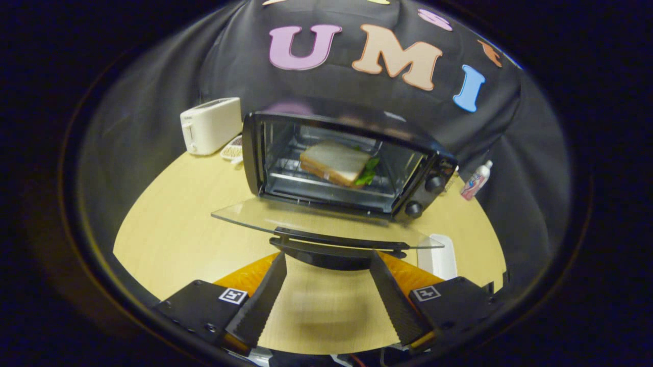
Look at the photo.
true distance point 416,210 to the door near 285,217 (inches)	10
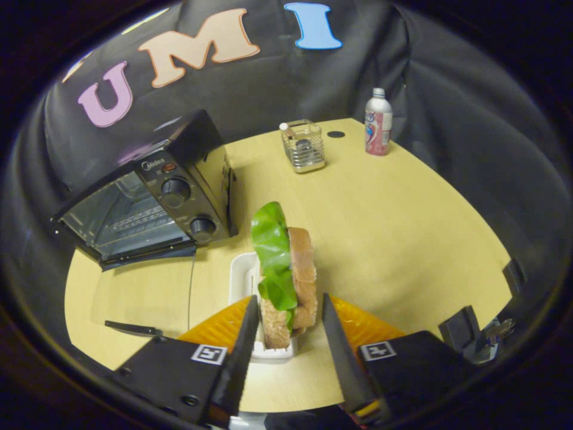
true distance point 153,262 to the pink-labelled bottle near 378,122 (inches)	23
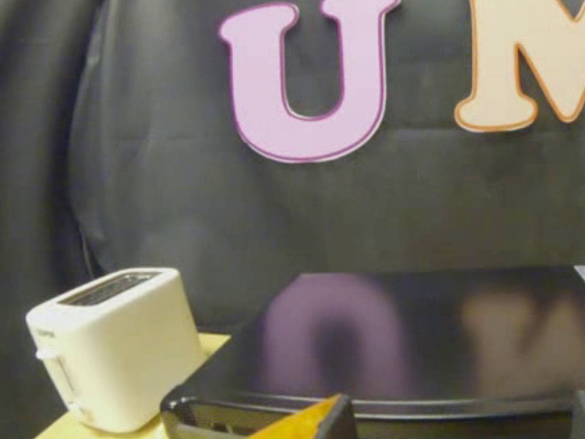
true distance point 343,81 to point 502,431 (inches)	23
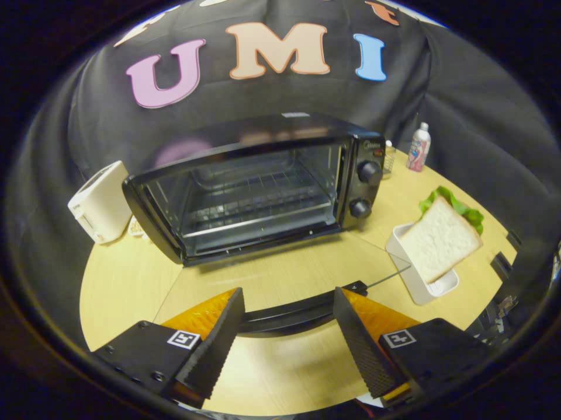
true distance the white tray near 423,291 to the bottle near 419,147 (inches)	21
